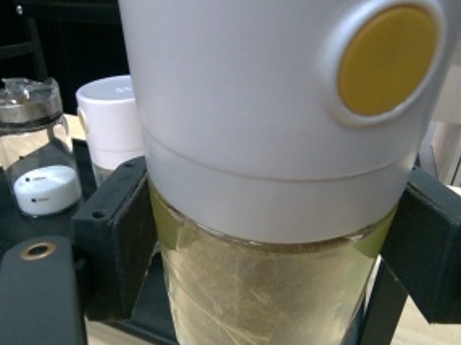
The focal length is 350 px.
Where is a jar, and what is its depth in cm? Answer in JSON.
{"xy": [26, 120], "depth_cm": 27.5}
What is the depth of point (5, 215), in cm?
31.8
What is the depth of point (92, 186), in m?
0.362
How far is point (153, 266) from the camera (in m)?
0.265
